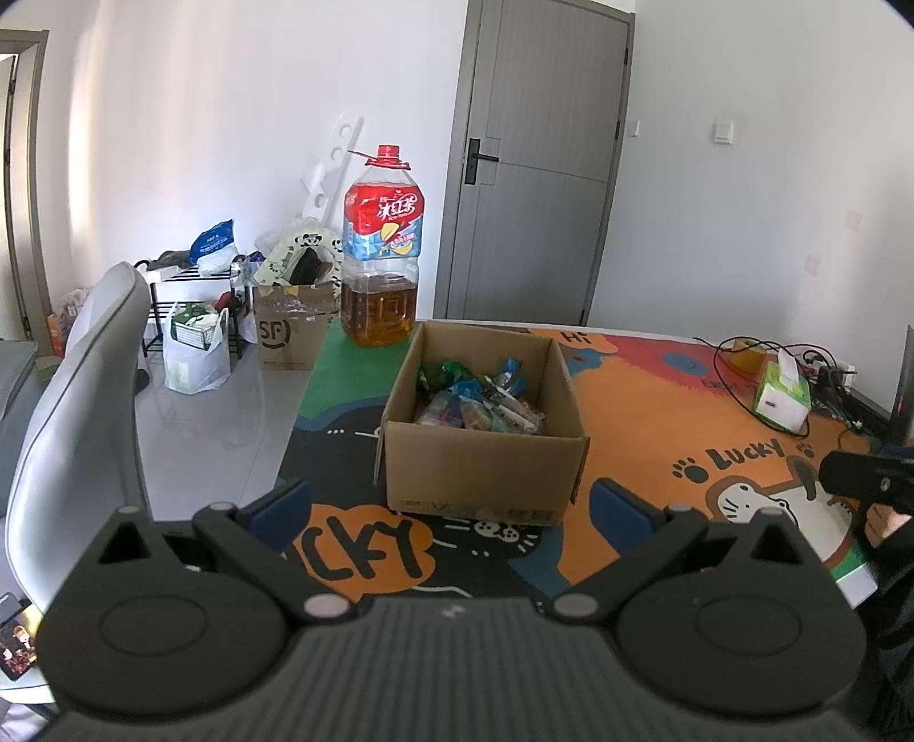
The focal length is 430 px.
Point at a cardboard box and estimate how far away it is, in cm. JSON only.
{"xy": [502, 478], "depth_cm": 31.3}
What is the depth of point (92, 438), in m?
0.268
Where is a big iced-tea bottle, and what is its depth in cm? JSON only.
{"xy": [385, 204], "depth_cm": 52.2}
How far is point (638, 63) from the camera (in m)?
1.525
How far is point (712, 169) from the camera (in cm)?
119.9
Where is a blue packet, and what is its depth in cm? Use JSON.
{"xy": [217, 238], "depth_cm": 174.8}
